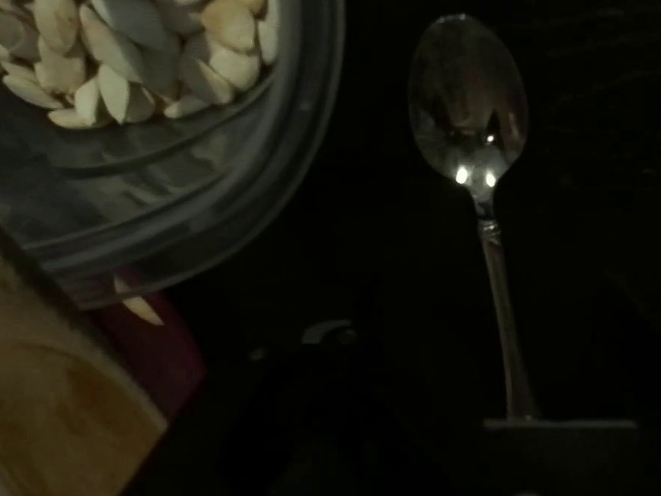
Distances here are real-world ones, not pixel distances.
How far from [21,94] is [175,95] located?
0.06m

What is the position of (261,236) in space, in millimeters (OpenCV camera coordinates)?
(-25, -4, 207)

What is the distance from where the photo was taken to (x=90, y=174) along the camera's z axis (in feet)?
0.59

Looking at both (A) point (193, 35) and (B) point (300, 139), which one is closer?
(B) point (300, 139)

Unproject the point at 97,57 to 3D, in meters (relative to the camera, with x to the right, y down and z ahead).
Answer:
(-0.067, -0.055, 0.165)

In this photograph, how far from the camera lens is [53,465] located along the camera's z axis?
5.08 inches

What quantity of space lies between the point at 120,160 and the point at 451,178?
104mm

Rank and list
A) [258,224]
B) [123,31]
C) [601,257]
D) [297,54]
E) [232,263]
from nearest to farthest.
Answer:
1. [297,54]
2. [258,224]
3. [123,31]
4. [601,257]
5. [232,263]

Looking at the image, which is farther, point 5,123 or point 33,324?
point 5,123

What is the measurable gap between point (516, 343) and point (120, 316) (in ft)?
0.50

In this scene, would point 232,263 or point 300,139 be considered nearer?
point 300,139

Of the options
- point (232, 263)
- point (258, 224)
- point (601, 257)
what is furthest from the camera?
point (232, 263)

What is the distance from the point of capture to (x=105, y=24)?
6.04 inches

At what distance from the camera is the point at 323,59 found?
0.10m

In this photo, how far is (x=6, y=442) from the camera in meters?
0.12

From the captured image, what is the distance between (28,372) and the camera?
0.12 meters

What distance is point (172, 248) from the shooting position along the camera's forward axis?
116mm

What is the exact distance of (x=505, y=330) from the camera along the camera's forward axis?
0.20m

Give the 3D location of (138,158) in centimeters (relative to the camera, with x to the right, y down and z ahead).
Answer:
(-5.9, -2.8, 17.7)

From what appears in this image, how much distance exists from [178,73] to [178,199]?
6.7cm

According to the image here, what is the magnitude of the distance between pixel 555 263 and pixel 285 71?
0.13 meters

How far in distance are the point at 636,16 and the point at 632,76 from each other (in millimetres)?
17

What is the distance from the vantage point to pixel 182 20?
0.15m
